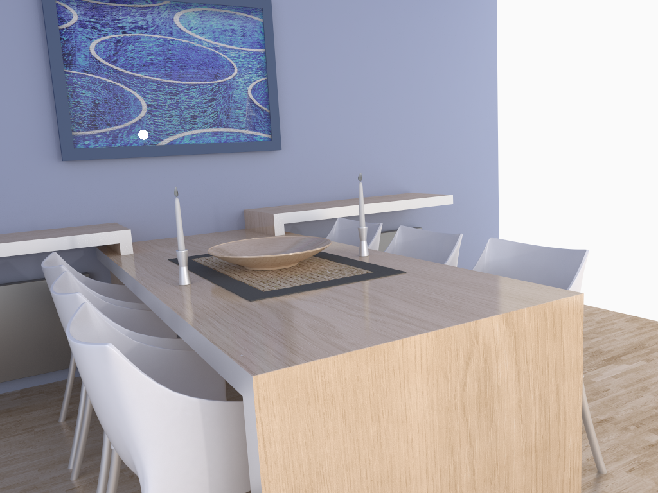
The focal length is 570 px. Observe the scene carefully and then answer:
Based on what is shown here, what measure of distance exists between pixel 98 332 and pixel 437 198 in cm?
261

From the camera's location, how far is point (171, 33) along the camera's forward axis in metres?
3.17

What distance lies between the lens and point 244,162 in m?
3.53

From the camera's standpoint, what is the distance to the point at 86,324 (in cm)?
149

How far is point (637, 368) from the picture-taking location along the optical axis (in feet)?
9.38

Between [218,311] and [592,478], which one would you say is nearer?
[218,311]

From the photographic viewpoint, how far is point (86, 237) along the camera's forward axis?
2703mm

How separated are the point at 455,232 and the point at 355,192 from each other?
976 mm

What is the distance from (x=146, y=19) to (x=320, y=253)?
1688mm

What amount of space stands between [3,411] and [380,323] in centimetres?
226

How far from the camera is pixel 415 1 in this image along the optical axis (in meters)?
4.01

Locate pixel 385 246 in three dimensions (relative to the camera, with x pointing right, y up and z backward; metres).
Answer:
(0.40, 0.00, -4.02)

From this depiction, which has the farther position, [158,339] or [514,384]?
[158,339]

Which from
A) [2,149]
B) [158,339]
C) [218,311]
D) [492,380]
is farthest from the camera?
[2,149]

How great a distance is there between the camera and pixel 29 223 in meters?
2.99

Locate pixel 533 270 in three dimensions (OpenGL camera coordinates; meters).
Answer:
(0.76, -0.09, -2.11)

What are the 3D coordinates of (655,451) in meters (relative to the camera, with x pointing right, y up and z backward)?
(1.20, -0.76, -2.10)

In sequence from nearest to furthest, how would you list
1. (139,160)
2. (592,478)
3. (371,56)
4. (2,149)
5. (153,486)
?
(153,486)
(592,478)
(2,149)
(139,160)
(371,56)

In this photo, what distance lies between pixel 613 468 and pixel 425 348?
115 cm

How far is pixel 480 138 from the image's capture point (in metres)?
4.45

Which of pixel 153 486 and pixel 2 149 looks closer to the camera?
pixel 153 486

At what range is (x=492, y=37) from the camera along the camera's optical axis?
4.39 m

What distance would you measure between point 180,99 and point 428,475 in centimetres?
255
